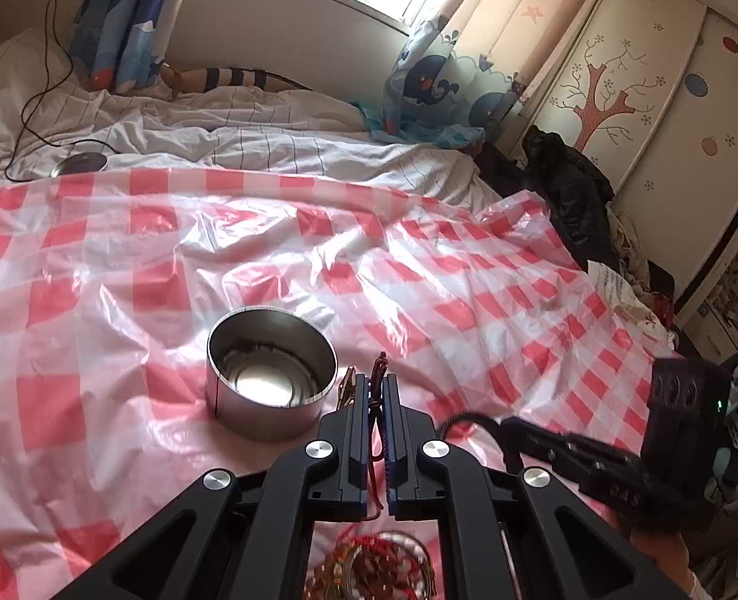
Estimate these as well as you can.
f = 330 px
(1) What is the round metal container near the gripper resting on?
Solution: The plastic sheet
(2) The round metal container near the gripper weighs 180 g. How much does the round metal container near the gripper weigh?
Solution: 180 g
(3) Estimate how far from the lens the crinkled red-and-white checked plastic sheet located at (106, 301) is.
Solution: 0.21 metres
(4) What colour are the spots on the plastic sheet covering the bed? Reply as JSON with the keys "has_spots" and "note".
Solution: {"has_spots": false, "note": "The plastic sheet has a checked pattern, not spots."}
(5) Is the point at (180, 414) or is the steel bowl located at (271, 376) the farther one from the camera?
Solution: the steel bowl located at (271, 376)
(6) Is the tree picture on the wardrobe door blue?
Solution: No, the tree picture is reddish-brown.
